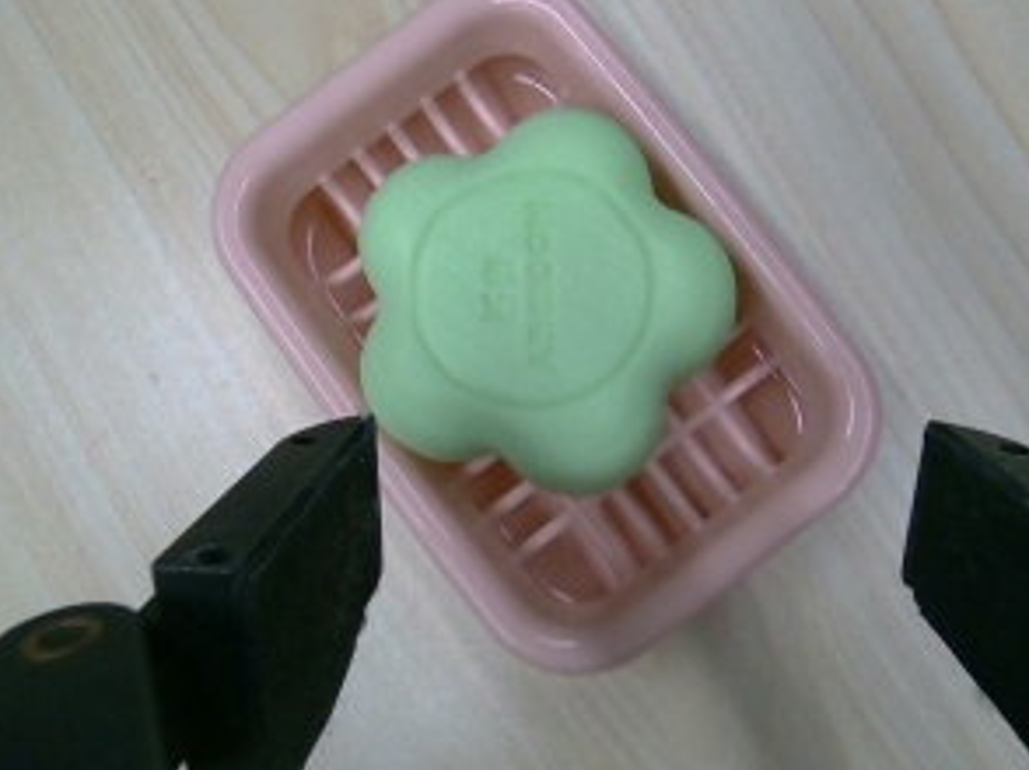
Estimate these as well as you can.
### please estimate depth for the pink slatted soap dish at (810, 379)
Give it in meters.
around 0.141 m

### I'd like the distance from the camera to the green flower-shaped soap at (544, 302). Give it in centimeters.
around 11.9 cm

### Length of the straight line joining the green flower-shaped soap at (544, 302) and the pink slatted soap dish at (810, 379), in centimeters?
around 5.5 cm

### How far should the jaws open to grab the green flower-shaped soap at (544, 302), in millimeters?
around 59 mm

